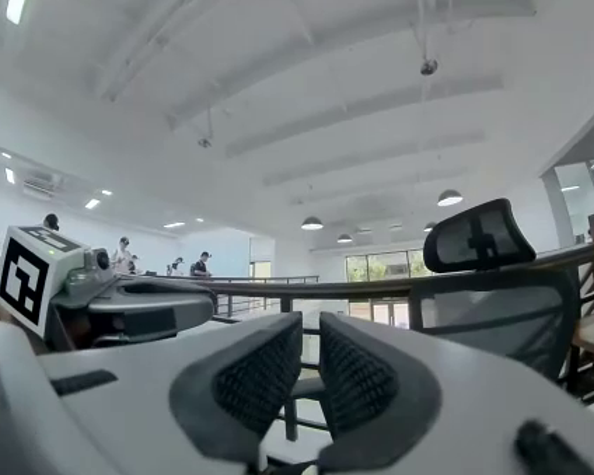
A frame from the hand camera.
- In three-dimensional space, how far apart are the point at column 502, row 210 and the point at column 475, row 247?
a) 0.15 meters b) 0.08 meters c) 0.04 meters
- a
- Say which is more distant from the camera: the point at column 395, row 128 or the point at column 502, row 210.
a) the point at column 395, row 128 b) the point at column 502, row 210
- a
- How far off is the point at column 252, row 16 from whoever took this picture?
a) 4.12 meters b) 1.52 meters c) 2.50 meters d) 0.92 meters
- b
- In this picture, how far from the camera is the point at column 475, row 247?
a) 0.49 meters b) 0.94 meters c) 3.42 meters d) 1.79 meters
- a
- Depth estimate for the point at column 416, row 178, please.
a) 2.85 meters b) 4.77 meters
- b
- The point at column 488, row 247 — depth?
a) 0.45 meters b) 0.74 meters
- a
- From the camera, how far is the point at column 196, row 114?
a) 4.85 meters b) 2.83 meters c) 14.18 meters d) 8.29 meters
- b
